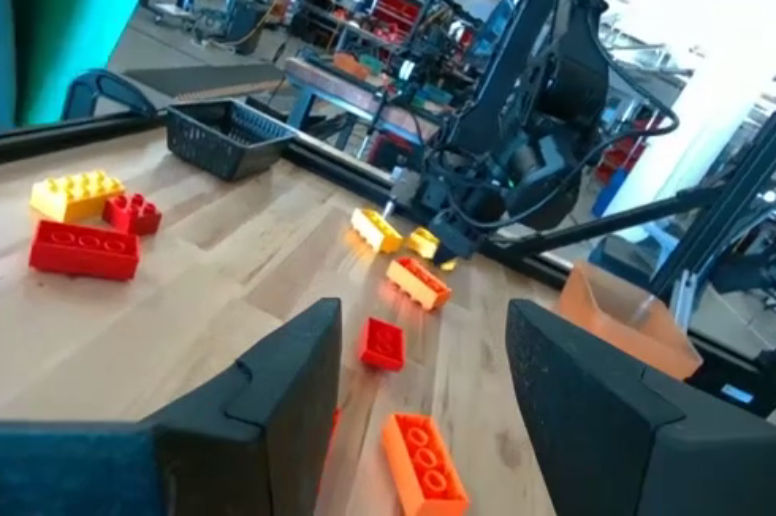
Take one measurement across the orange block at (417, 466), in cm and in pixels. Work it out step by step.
Actual size ≈ 3.7 cm
Opposite edges: (393, 475), (450, 456)
Apparent size = √((450 - 393)² + (475 - 456)²) = 60 px
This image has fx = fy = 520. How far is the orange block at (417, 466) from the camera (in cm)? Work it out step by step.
Distance = focal length · actual size / apparent size = 520 · 3.7 / 60 = 32.1 cm
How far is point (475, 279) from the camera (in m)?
0.67
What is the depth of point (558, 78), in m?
0.53
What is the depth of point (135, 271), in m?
0.37
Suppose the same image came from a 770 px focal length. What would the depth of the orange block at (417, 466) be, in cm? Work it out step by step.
Distance = focal length · actual size / apparent size = 770 · 3.7 / 60 = 47.5 cm
